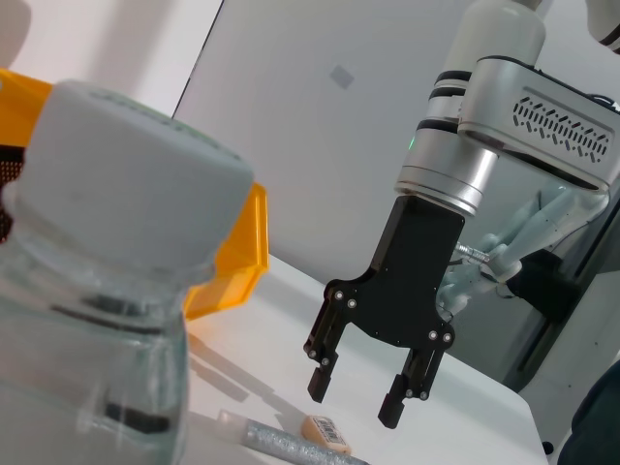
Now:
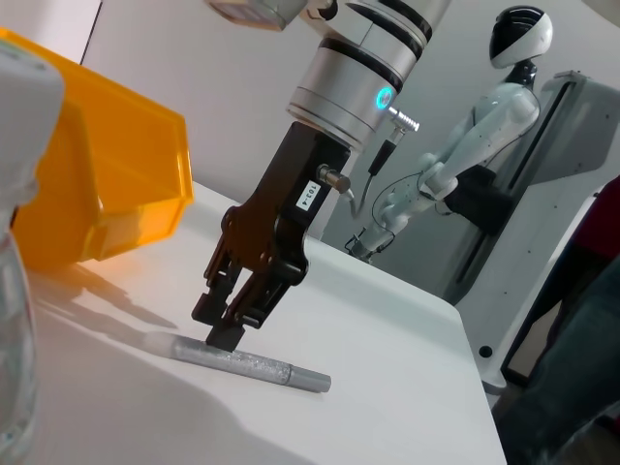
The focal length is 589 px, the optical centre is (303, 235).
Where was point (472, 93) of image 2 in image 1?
[537, 177]
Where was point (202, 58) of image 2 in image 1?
[280, 134]
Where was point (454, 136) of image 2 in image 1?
[518, 218]
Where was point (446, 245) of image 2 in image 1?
[506, 330]
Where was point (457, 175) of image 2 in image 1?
[521, 258]
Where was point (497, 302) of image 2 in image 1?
[561, 395]
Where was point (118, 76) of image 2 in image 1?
hidden
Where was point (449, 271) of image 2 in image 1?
[510, 358]
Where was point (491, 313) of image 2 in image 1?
[554, 406]
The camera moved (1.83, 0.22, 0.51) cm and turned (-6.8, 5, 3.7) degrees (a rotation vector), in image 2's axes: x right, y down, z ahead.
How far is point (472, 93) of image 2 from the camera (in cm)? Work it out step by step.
Same point in image 1: (537, 177)
Lens distortion: small
Corrected for the turn = (537, 177) rotated by (6.8, -5, -3.7) degrees = (477, 95)
Parallax in x = 477 - 472 = 5 px, too small to triangulate
Depth ≈ 222.5 cm
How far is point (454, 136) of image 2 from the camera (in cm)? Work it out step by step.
Same point in image 1: (518, 218)
Lens distortion: small
Corrected for the turn = (518, 218) rotated by (6.8, -5, -3.7) degrees = (460, 137)
Parallax in x = 460 - 454 = 6 px, too small to triangulate
Depth ≈ 201.6 cm
